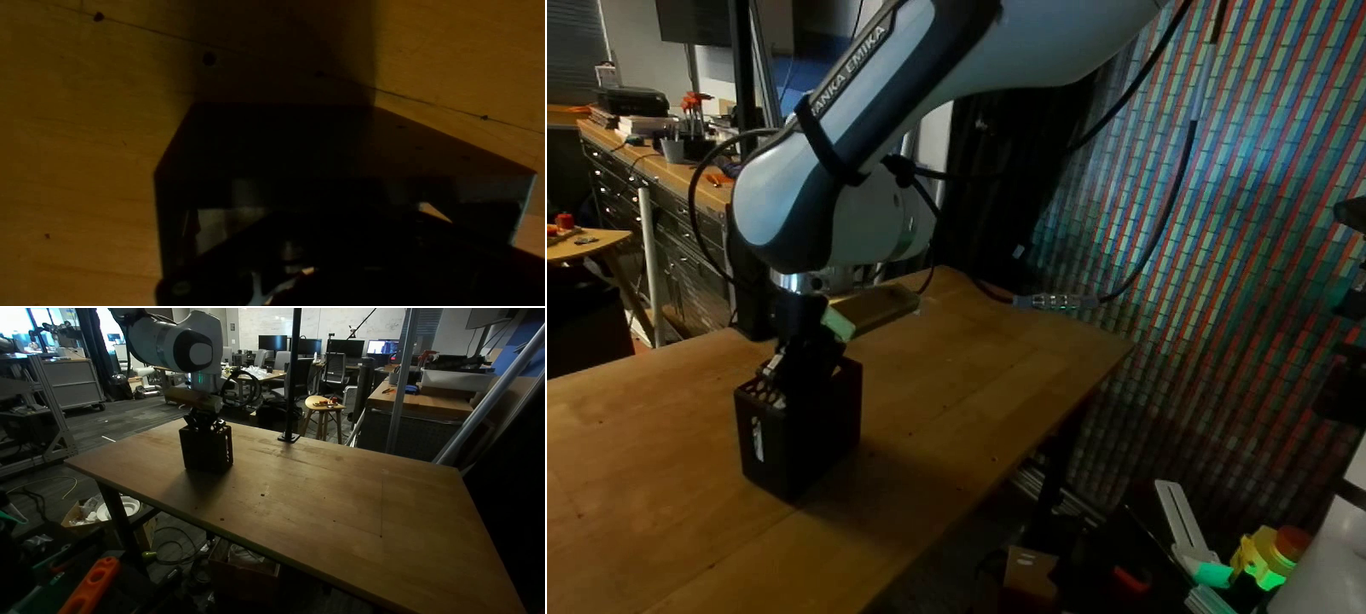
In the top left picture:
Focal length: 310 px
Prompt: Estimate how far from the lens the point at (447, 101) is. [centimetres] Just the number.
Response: 24.2

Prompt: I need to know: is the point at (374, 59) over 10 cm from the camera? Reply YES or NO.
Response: YES

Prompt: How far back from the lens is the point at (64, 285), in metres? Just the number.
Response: 0.255

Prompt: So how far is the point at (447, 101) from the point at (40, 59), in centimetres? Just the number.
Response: 28.4

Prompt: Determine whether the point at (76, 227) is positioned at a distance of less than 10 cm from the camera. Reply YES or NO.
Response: NO

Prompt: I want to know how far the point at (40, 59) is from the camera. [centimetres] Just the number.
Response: 19.5

